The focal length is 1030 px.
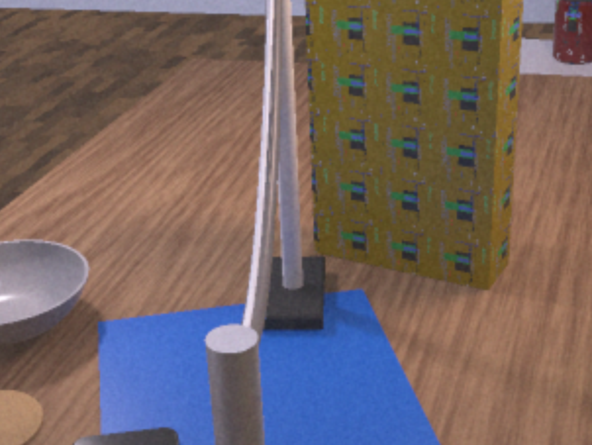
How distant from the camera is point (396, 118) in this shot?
906 mm

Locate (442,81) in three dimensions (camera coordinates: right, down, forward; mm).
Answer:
(121, -118, 871)

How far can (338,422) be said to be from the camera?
0.767m

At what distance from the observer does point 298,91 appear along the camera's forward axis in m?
1.445

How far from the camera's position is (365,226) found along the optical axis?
3.181 ft

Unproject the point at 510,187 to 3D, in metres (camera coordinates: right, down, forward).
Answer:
(0.190, -0.031, 0.936)

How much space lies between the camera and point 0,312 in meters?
0.924

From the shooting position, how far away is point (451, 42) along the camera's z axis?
85.3 cm

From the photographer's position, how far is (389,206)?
0.948 meters

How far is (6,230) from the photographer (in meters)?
1.086

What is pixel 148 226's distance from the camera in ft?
3.545
